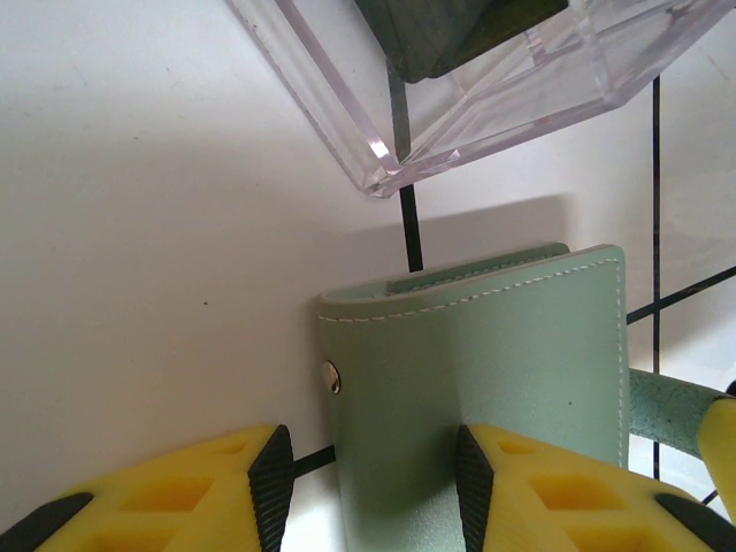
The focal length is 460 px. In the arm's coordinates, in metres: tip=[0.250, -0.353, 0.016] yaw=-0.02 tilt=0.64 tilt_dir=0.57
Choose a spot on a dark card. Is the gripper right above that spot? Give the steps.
Dark card: at (443, 36)
Going straight down, the gripper lands at: (372, 444)
Error right in the image ~ 0.009 m
Error up in the image ~ 0.078 m
Image right, in the arm's axes = (cos(yaw), sin(yaw)) = (cos(-0.02), sin(-0.02)) = (1.000, -0.020)
Image up, in the arm's axes = (-sin(yaw), cos(yaw)) = (0.020, 1.000)
Move = error right * image right + error up * image up = 0.009 * (1.000, -0.020) + 0.078 * (0.020, 1.000) = (0.011, 0.078) m
Goal = tip + move = (0.250, -0.353) + (0.011, 0.078) = (0.261, -0.275) m
Distance to move = sqrt(0.011**2 + 0.078**2) = 0.079 m
Lined up (within 0.02 m)? 0.079 >= 0.02, so no
